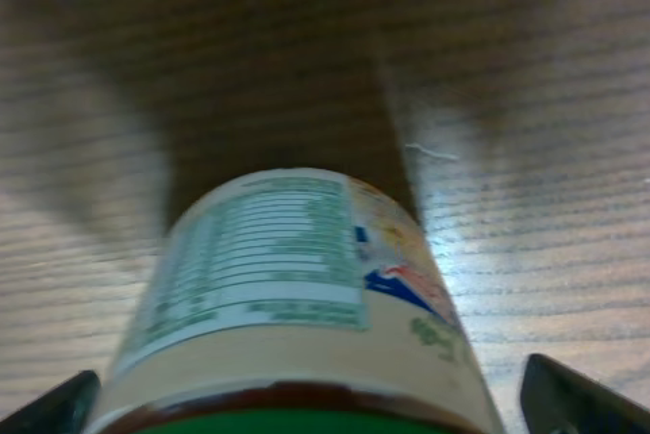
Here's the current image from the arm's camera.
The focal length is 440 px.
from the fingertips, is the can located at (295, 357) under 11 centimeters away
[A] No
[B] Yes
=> [B]
